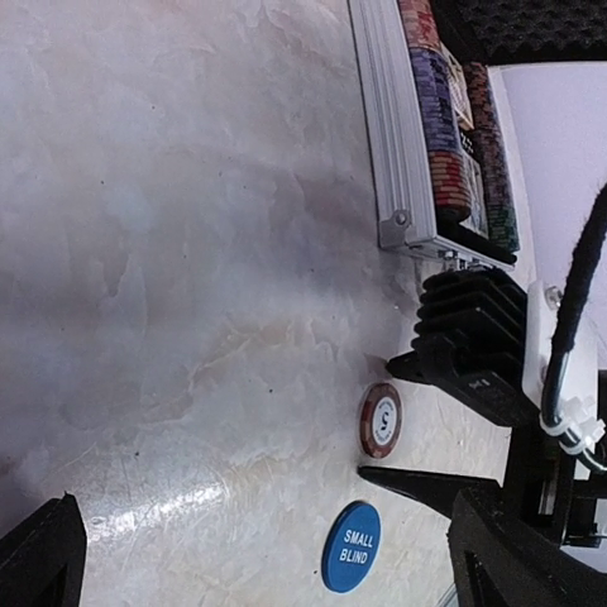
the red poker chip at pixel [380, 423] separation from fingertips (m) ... 0.144
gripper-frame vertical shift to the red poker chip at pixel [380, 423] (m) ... 0.067 down
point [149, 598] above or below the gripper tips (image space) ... below
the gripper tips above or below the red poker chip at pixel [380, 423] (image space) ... below
